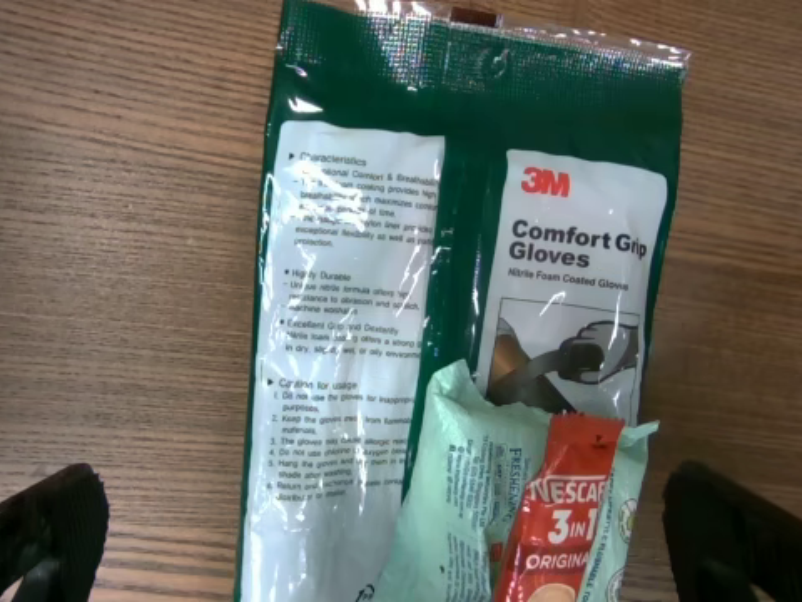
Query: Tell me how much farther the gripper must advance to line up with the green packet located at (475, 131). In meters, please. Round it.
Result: 0.11m
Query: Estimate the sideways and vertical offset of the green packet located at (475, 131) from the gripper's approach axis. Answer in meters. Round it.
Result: 0.03m right, 0.05m up
